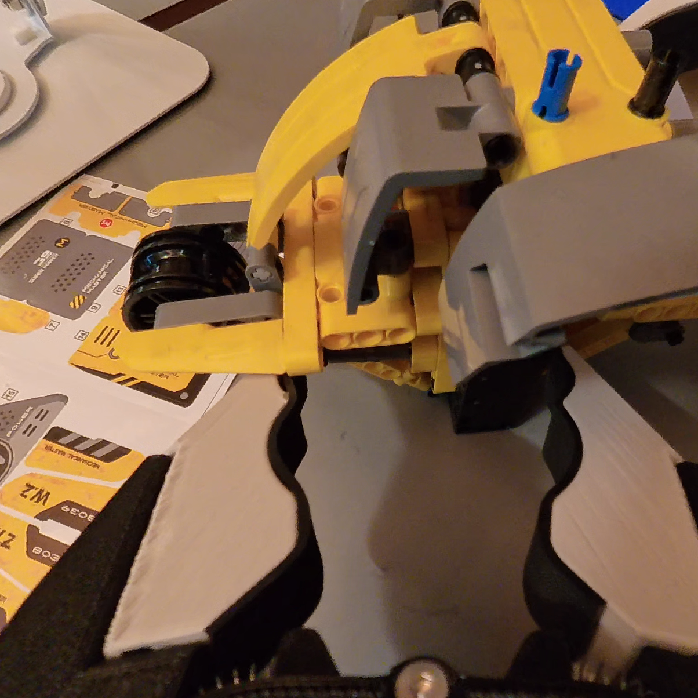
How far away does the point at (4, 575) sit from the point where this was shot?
6.5in.
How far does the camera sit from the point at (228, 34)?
12.9in.
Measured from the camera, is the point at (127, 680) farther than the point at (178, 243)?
No.
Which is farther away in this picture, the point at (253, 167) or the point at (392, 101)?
The point at (253, 167).
